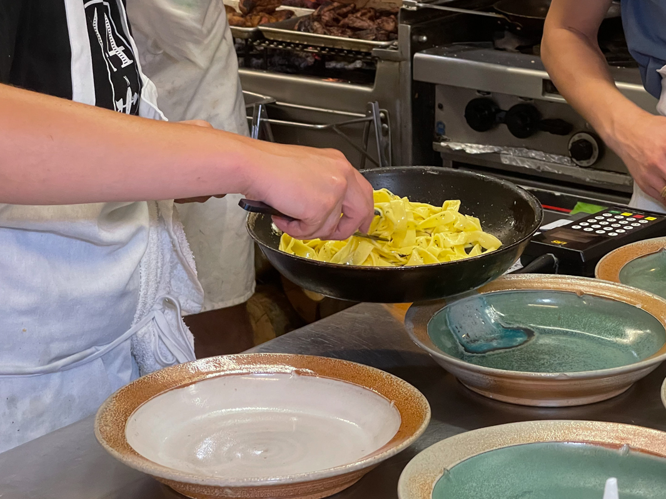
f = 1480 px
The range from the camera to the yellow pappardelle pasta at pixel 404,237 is 4.8 ft.
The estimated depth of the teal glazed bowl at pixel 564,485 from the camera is 3.8 ft.
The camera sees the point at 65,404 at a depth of 4.8 ft.
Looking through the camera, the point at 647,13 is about 6.3 ft away.
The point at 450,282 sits 4.4 ft from the camera.
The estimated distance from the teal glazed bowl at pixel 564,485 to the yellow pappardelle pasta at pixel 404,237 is 1.3 ft.
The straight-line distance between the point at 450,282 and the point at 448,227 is 0.5 ft.
